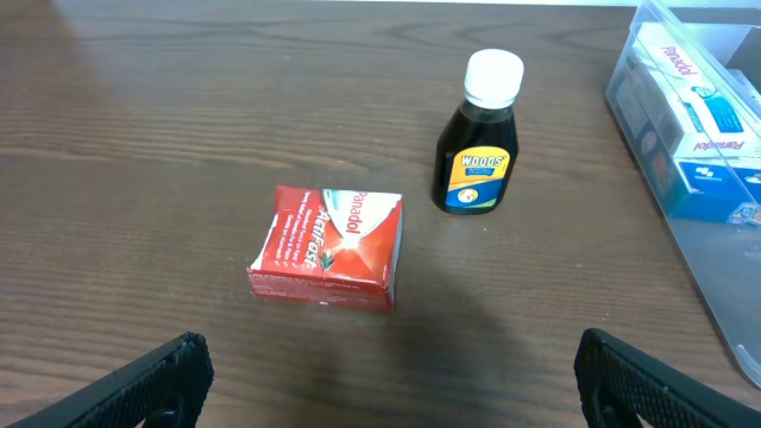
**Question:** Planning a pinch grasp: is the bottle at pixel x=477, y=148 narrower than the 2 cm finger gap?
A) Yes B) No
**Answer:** B)

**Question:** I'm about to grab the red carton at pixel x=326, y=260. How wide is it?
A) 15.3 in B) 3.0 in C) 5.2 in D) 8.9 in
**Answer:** B)

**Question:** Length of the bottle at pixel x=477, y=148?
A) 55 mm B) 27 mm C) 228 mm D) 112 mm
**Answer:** D)

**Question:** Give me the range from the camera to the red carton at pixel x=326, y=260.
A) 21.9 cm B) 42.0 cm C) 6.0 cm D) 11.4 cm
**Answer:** A)

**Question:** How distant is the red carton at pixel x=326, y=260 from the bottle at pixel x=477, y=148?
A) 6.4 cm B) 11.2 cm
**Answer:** B)

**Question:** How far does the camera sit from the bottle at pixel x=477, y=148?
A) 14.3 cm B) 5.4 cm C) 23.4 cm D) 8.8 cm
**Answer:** C)

